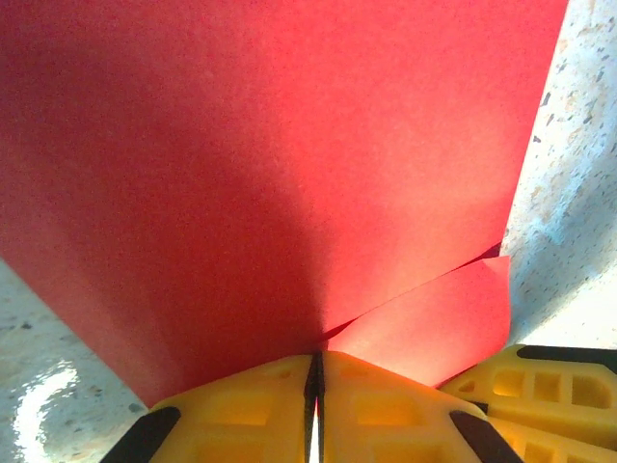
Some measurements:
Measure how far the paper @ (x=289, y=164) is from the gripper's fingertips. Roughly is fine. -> about 6 cm
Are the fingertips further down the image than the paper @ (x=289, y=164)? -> yes
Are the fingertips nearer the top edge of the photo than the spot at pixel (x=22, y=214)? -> no
